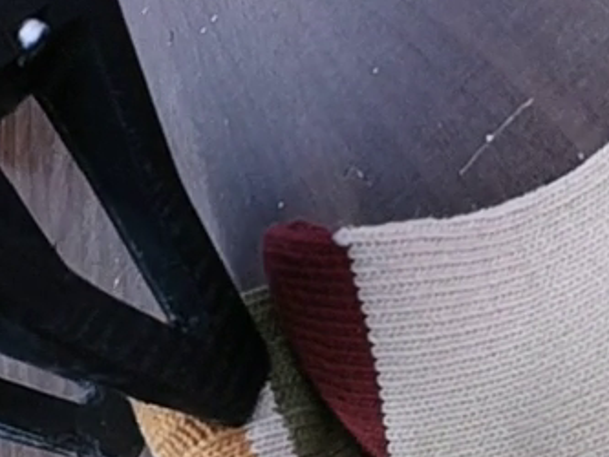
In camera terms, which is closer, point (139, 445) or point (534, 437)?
point (534, 437)

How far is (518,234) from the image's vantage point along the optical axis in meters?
0.09

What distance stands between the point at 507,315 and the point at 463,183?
27mm

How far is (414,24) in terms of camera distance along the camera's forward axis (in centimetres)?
12.3

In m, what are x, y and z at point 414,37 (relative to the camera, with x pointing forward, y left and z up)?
(0.122, -0.023, 0.039)

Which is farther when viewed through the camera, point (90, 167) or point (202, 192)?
point (202, 192)

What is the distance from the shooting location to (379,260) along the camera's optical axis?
0.10 m

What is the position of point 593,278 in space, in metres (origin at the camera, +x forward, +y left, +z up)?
(0.082, -0.041, -0.007)

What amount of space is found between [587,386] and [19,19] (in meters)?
0.09

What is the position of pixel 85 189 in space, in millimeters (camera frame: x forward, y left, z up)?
(218, 80, 14)

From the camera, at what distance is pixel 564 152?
0.09 m

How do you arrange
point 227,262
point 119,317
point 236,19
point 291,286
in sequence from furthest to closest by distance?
1. point 236,19
2. point 227,262
3. point 291,286
4. point 119,317

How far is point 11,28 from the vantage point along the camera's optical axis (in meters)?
0.07

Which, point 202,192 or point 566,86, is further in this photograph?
point 202,192

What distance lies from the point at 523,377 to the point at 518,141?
1.54 inches

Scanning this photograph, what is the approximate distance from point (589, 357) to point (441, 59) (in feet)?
0.21

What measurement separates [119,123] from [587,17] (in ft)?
0.26

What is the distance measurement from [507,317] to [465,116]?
3.9 centimetres

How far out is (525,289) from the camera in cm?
8.7

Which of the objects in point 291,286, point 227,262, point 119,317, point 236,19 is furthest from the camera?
point 236,19

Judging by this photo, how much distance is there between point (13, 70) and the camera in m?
0.08

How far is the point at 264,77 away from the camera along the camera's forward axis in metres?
0.16

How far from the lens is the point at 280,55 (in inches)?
6.01
